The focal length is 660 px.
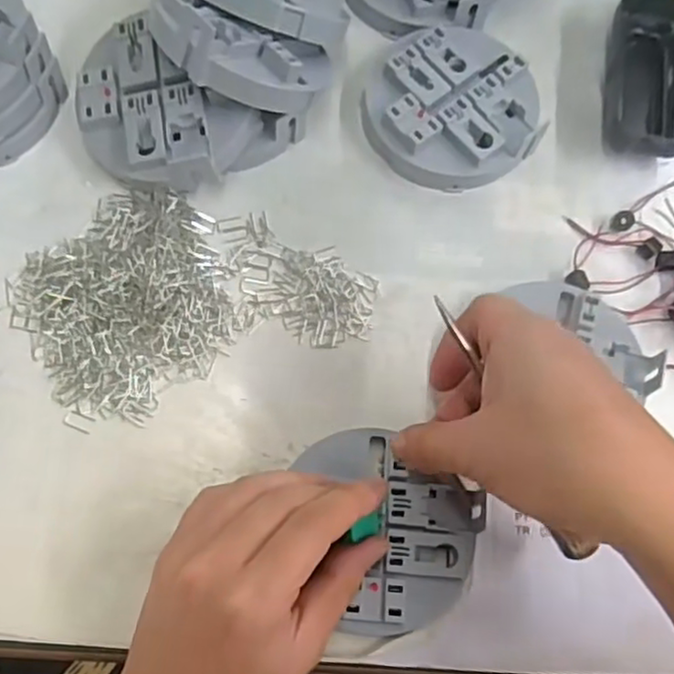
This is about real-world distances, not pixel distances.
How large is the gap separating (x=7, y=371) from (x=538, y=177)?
1.086 feet

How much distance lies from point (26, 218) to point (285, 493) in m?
0.235

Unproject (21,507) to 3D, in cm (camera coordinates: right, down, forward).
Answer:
(-16.2, 8.7, 31.7)

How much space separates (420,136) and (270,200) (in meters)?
0.093

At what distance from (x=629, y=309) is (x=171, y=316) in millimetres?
263

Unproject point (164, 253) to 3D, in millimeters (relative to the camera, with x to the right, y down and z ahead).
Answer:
(-97, -43, 377)

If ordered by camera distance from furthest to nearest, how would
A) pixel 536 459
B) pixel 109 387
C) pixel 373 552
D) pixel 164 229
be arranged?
1. pixel 164 229
2. pixel 109 387
3. pixel 373 552
4. pixel 536 459

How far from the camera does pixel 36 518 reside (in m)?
0.315

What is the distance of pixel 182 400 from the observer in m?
0.354

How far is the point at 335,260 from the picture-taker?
0.399m

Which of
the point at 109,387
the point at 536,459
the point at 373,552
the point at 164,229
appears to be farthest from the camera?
the point at 164,229

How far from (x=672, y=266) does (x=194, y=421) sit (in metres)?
0.289

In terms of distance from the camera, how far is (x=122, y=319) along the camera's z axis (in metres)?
0.359

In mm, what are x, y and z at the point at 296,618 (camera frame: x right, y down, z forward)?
(-18, 124, 272)

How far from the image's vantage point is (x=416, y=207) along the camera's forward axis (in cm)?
41.8

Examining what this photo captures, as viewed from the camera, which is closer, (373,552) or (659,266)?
(373,552)

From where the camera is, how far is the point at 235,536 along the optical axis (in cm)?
26.1

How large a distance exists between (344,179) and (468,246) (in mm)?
84

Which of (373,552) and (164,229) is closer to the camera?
(373,552)

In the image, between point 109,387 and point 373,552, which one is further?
point 109,387

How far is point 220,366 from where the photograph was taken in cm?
36.5

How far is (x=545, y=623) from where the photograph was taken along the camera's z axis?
0.314 meters

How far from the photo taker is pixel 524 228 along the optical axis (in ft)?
1.378
